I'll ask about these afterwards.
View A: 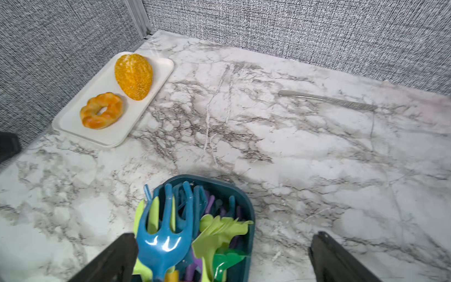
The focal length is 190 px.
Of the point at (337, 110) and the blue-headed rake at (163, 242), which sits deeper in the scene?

the point at (337, 110)

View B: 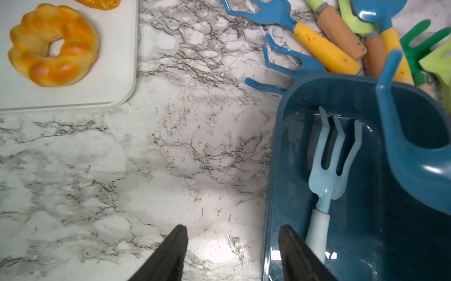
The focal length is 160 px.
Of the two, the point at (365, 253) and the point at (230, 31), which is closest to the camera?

the point at (365, 253)

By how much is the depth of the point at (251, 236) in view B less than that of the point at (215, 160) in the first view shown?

21.5 cm

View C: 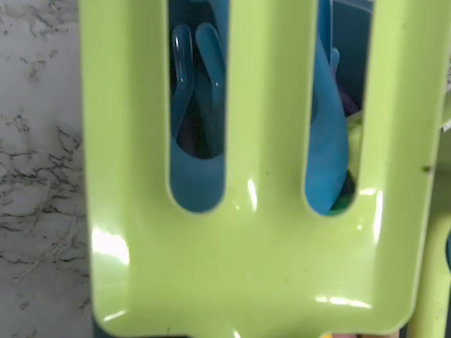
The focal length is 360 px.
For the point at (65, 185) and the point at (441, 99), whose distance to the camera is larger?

the point at (65, 185)

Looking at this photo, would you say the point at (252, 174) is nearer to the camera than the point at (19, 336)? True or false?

true

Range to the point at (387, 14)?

roughly 6.7 cm

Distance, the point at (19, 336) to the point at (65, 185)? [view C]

roughly 6.5 cm

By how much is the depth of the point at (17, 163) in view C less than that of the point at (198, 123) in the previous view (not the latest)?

4.0 cm

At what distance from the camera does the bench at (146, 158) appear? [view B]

roughly 20.4 cm

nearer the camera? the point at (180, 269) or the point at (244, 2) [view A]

the point at (180, 269)

